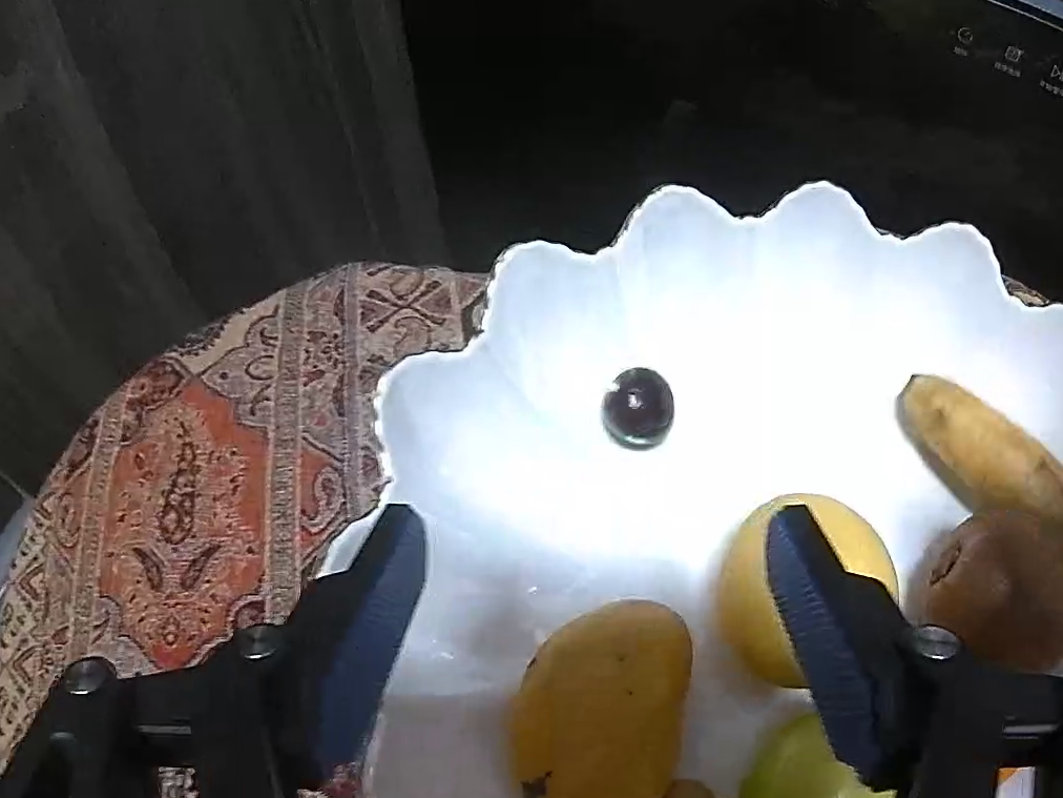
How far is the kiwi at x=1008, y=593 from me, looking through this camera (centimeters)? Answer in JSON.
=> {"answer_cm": 15.5}
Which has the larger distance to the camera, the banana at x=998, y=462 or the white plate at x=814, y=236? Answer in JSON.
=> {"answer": "white plate"}
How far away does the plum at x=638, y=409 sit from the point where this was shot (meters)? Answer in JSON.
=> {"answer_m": 0.225}
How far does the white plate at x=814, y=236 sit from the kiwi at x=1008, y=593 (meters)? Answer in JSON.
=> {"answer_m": 0.150}
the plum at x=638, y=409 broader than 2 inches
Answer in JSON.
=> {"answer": false}
